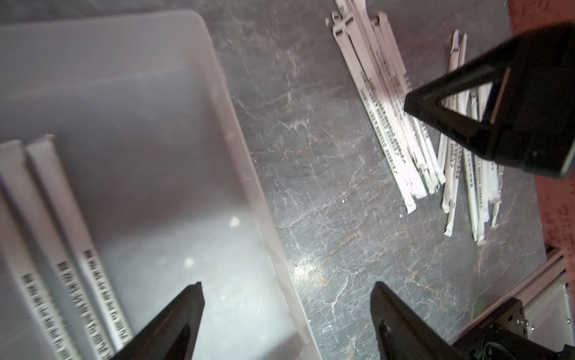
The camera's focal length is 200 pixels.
Distance the end effector must still advance to come level with the storage box at <139, 109>? Tell me briefly. -> The storage box at <139, 109>: 110 millimeters.
Is the gripper currently to the right of the storage box at <139, 109>, so that it must move left? -> yes
